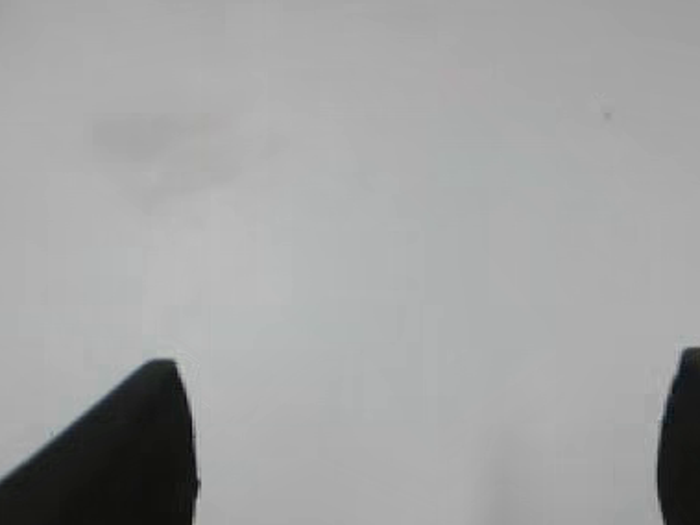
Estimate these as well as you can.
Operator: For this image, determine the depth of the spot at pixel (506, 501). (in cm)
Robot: 30.0
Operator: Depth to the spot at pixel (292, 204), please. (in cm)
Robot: 33.1
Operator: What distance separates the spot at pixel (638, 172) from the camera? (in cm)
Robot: 31.5
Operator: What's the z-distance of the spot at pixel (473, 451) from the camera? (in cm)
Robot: 30.5
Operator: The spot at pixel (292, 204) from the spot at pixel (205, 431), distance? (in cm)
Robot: 8.5
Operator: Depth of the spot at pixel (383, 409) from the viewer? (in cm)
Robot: 31.2
